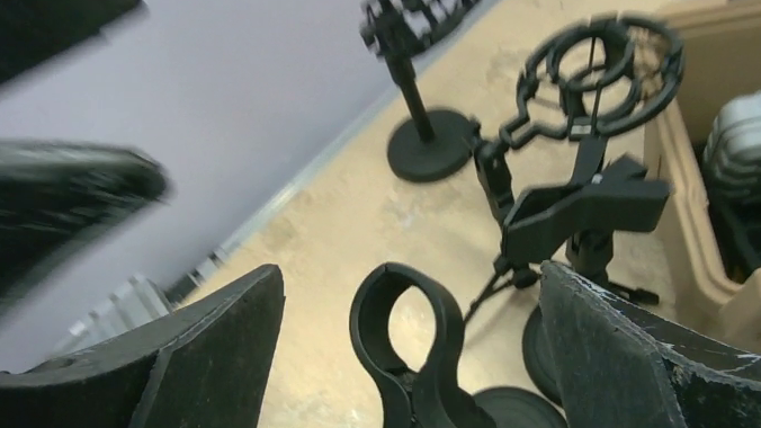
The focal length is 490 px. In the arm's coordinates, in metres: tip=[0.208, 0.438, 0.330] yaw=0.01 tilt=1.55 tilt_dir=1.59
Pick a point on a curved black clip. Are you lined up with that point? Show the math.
Curved black clip: at (437, 427)
Spot straight below the gripper: (465, 399)
Error right in the picture ≈ -0.010 m
Error up in the picture ≈ -0.014 m
Picture right, in the arm's axes = (cos(yaw), sin(yaw)) = (cos(0.01), sin(0.01)) = (1.000, 0.010)
Picture up, in the arm's axes = (-sin(yaw), cos(yaw)) = (-0.010, 1.000)
Move = error right × picture right + error up × picture up = -0.010 × (1.000, 0.010) + (-0.014) × (-0.010, 1.000) = (-0.010, -0.014) m
Target = tip + move = (0.208, 0.438) + (-0.010, -0.014) = (0.198, 0.424) m
Length of the move = √((-0.010)² + (-0.014)²) = 0.017 m
Lined up (within 0.02 m)? 0.017 < 0.02, so yes
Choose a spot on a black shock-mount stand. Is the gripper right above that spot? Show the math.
Black shock-mount stand: at (607, 202)
Spot straight below the gripper: (465, 399)
Error right in the picture ≈ 0.076 m
Error up in the picture ≈ 0.072 m
Picture right, in the arm's axes = (cos(yaw), sin(yaw)) = (cos(0.01), sin(0.01)) = (1.000, 0.010)
Picture up, in the arm's axes = (-sin(yaw), cos(yaw)) = (-0.010, 1.000)
Move = error right × picture right + error up × picture up = 0.076 × (1.000, 0.010) + 0.072 × (-0.010, 1.000) = (0.075, 0.073) m
Target = tip + move = (0.208, 0.438) + (0.075, 0.073) = (0.283, 0.511) m
Length of the move = √(0.075² + 0.073²) = 0.105 m
Lined up (within 0.02 m)? 0.105 ≥ 0.02, so no
